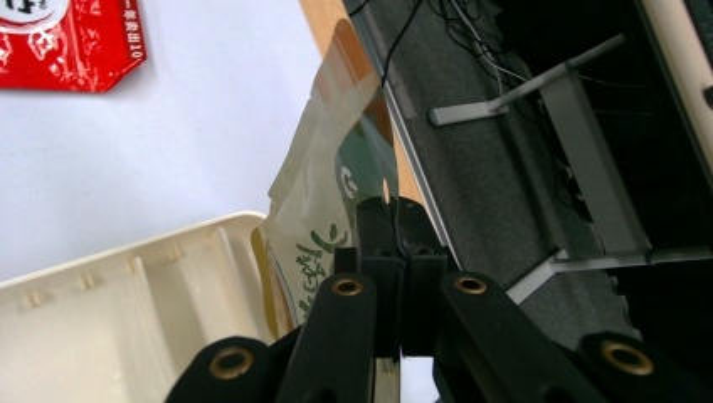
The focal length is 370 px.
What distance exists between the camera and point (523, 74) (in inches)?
74.14

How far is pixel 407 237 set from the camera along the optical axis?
0.09m

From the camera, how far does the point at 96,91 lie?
25.5cm

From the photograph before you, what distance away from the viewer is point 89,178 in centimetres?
24.5

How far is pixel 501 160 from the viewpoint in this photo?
1659 millimetres

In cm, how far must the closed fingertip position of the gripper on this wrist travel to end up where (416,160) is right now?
127.9

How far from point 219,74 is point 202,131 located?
5.6 centimetres

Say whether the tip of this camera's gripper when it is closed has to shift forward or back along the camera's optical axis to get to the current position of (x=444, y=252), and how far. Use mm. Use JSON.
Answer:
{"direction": "back", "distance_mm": 32}

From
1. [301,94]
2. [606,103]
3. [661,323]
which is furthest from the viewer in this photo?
[661,323]

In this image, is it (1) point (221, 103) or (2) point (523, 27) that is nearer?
(1) point (221, 103)

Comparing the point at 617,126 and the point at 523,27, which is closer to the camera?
the point at 617,126

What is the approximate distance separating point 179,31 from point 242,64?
0.06m

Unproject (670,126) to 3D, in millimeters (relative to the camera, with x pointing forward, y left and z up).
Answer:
(767, -664, 158)

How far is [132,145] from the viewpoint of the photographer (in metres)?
0.26

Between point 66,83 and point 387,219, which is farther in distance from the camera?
point 66,83

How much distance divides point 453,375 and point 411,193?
0.36 metres

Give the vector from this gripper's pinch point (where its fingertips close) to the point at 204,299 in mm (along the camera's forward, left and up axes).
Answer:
(150, 118, -64)

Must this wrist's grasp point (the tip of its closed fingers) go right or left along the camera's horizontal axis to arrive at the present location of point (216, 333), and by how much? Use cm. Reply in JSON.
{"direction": "left", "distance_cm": 10.9}

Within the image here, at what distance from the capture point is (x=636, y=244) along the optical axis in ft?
4.53

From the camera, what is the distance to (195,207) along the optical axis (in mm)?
278

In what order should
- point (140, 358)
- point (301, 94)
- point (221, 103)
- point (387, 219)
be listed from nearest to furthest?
point (387, 219)
point (140, 358)
point (221, 103)
point (301, 94)

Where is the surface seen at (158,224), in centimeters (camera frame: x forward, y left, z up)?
(26.2, 14.2, -1.6)

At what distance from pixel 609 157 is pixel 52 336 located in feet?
5.43

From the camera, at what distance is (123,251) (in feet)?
0.67

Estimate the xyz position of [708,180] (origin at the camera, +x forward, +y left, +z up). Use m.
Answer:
(0.751, -0.729, 0.044)

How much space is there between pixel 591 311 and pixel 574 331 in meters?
0.20

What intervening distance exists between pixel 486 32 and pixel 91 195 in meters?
1.96
